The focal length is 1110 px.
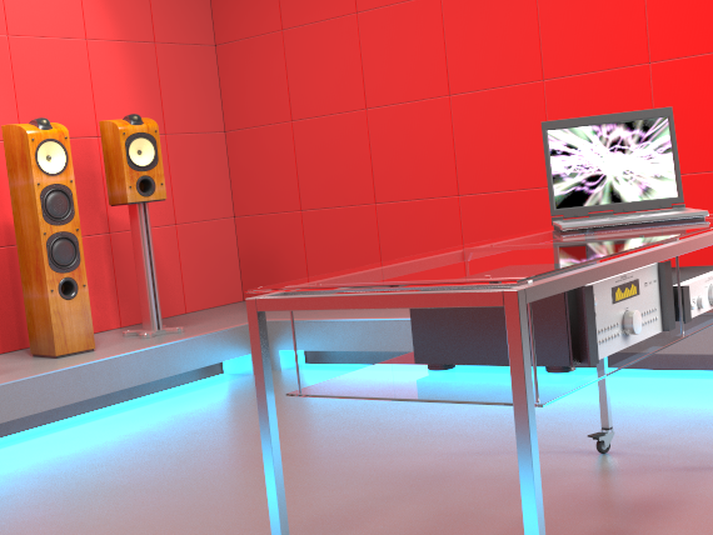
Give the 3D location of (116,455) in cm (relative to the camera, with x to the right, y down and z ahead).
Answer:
(-85, 67, 386)

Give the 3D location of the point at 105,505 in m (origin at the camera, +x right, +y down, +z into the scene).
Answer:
(-0.74, 0.71, 3.21)

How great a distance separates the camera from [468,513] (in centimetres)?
285

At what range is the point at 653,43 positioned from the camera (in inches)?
198

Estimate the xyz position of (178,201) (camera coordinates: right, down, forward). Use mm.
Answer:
(-992, -366, 6128)

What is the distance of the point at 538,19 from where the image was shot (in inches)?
209

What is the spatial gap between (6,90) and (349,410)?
234cm

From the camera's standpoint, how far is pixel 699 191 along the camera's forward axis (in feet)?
16.4

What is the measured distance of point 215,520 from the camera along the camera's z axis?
297cm

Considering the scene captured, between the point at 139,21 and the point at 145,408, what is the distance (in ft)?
7.53

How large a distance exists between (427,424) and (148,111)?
2.83 m

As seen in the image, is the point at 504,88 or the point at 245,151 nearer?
the point at 504,88

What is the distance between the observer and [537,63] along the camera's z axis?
534 cm

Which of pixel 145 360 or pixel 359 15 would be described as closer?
pixel 145 360

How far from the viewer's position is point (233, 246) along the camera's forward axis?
649 centimetres

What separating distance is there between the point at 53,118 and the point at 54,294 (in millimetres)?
1118

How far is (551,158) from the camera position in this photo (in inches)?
120

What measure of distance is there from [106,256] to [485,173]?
6.46 ft

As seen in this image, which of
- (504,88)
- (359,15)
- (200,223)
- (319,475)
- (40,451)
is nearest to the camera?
(319,475)

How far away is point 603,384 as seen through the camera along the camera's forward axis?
10.9ft

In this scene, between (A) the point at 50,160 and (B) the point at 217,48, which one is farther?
(B) the point at 217,48

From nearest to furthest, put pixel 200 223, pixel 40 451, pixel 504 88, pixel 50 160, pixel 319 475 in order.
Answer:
pixel 319 475 < pixel 40 451 < pixel 50 160 < pixel 504 88 < pixel 200 223

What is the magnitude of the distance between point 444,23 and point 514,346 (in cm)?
407
